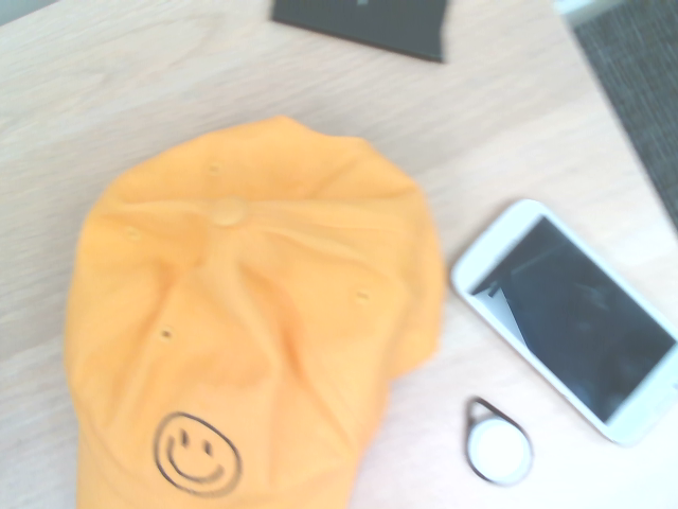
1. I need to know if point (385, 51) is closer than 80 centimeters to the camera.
yes
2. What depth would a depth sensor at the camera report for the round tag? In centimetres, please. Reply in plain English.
Judging by eye, the round tag is 34.1 centimeters from the camera.
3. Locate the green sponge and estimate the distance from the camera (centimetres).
The camera can't see the green sponge from here.
